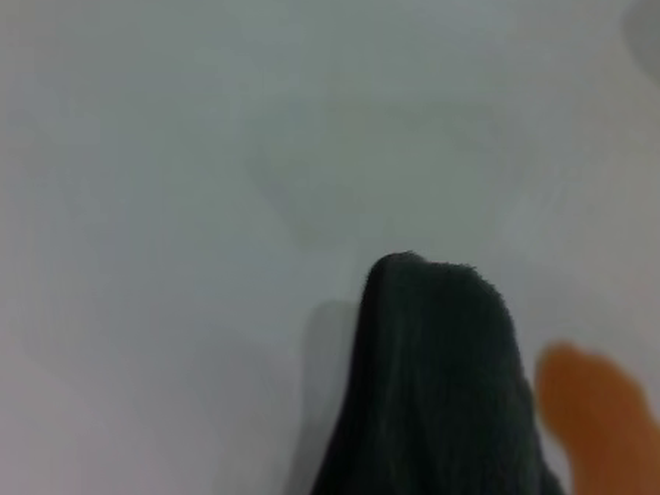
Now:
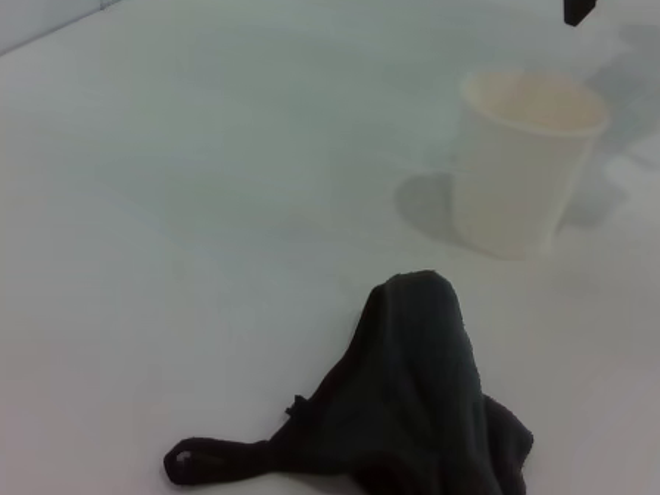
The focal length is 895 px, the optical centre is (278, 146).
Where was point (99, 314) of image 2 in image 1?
[230, 194]
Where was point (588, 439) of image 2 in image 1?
out of view
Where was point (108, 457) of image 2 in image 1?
[249, 420]
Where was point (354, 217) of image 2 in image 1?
[558, 61]
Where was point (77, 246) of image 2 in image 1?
[198, 84]
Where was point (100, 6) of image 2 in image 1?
out of view
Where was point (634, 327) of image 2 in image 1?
out of view
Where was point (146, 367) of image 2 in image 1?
[293, 283]
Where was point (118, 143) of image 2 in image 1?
out of view
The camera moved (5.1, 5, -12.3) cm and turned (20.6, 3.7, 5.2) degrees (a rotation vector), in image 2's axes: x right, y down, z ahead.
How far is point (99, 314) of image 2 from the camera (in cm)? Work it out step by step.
Same point in image 1: (230, 194)
Lens distortion: small
Without the rotation = (230, 194) rotated by (-20.6, -3.7, -5.2) degrees = (185, 547)
Shift in y = 547 - 314 = 233 px
Pixels from centre = 547 - 146 = 401 px
Depth = (focal length · move down - pixels from centre · move ahead) / shift = (895 · 5 - 401 · (-12.3)) / 233 = (4475 - (-4932.3)) / 233 = 9407.3 / 233 = 40.4 cm
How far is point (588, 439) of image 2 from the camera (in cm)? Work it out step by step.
Same point in image 1: out of view, so can't triangulate
Depth by eye ≈ 36.6 cm
